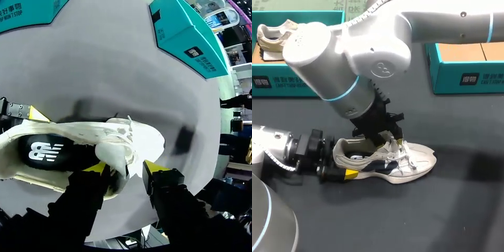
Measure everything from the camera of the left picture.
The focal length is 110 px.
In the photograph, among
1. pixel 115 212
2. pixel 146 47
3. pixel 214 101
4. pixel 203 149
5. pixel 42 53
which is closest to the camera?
pixel 42 53

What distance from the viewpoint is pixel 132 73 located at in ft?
0.782

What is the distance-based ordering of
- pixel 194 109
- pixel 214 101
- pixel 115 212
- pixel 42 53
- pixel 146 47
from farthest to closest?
pixel 214 101, pixel 194 109, pixel 146 47, pixel 115 212, pixel 42 53

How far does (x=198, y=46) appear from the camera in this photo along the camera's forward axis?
0.718 ft

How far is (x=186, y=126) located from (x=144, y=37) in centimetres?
31.8

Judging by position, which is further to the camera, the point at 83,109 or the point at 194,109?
the point at 194,109

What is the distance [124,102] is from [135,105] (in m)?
0.027

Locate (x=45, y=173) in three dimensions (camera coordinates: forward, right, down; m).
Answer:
(0.126, -0.121, 0.073)

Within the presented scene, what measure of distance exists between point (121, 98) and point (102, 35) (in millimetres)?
168

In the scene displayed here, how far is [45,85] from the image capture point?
6.23 inches

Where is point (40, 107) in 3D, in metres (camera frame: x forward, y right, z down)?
(0.157, -0.156, -0.032)

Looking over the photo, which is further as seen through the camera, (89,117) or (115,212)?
(115,212)

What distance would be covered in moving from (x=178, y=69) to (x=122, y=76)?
0.226 m

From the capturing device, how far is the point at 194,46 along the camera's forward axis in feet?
0.736

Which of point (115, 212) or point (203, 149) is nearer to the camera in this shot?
point (115, 212)

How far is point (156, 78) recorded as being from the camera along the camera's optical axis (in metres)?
0.271

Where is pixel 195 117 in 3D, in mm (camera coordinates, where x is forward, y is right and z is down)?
(365, 266, -32)

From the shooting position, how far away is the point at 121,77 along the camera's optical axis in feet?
0.743

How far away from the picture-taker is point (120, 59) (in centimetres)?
22.3

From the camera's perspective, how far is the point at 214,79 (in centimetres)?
50.2

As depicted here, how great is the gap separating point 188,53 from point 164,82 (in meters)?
0.156

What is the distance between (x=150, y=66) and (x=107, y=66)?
0.120 m

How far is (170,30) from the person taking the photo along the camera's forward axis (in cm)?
21.1
